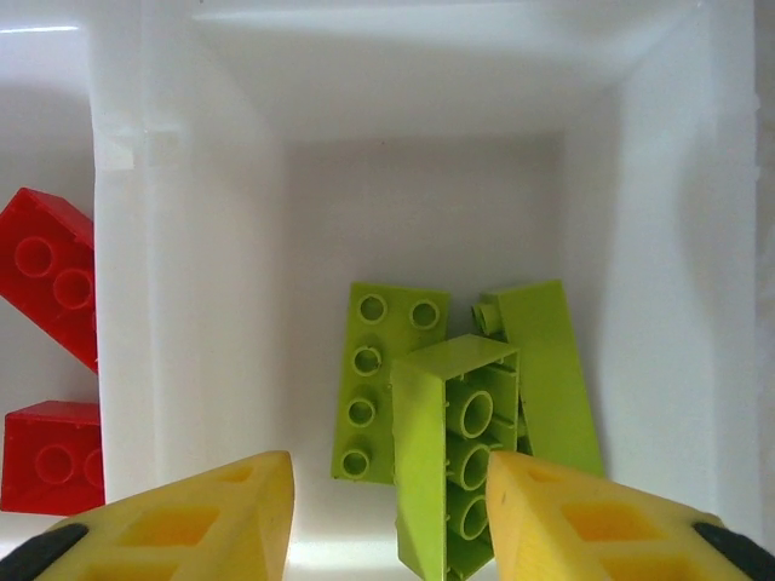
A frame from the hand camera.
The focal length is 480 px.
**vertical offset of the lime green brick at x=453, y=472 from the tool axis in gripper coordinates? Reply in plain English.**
The up/down move of the end effector in its own frame that lines it up with the lime green brick at x=453, y=472 is 0.026 m down.

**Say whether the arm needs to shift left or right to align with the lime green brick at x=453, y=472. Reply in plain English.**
Relative to the end effector, the lime green brick at x=453, y=472 falls on the right.

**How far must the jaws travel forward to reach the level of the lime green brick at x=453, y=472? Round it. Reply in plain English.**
Counting only the direction the gripper points, the lime green brick at x=453, y=472 is ahead of the jaw tips by 1 inch.

